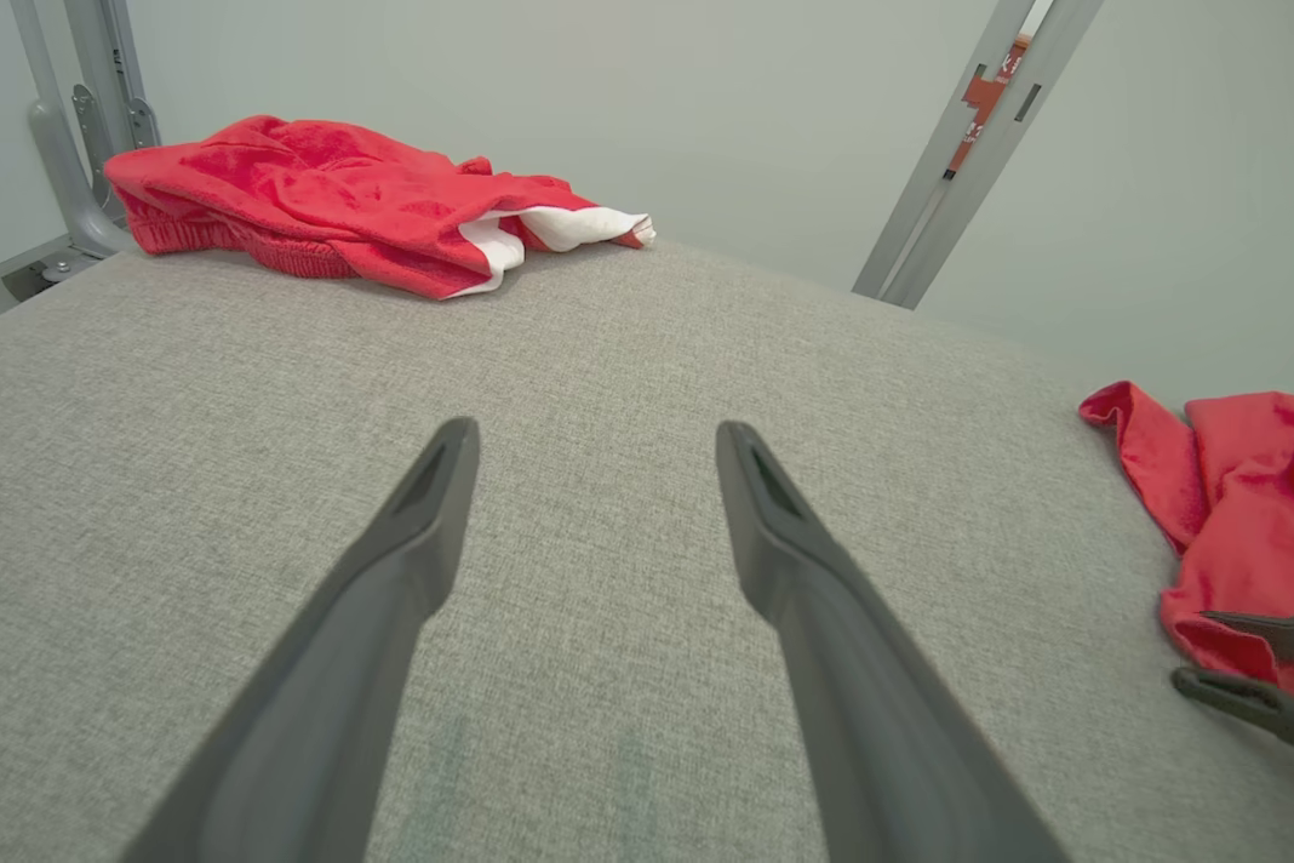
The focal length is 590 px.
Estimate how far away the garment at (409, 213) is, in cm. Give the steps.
True size ~ 25.3 cm
Endpoints: (105, 165), (586, 242)
Size in pixels = sqrt((586 - 105)**2 + (242 - 165)**2) = 487 px
Depth = focal length * true size / size in pixels = 590 * 25.3 / 487 = 30.7 cm
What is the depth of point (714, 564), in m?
0.202
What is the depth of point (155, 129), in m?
0.802
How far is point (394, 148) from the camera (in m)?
0.407
